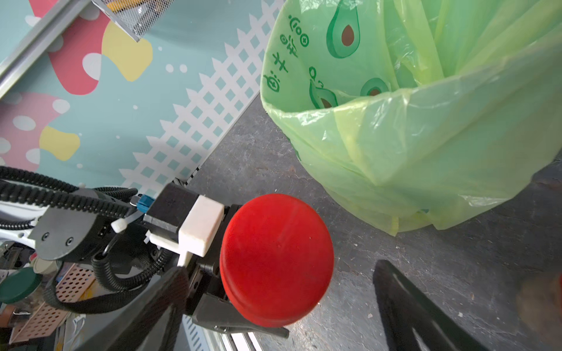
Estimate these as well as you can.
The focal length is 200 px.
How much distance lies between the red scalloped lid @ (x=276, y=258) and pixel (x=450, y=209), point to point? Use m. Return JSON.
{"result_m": 0.191}
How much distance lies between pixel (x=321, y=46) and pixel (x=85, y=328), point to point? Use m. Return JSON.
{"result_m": 0.885}
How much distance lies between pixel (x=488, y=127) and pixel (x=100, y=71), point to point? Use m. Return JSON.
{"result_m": 0.693}
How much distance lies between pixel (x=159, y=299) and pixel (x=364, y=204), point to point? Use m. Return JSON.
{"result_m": 0.190}
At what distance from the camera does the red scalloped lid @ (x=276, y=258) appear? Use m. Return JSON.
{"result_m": 0.105}
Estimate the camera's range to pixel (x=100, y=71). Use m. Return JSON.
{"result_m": 0.479}
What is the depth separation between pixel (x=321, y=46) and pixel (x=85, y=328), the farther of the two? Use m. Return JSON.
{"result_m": 0.295}
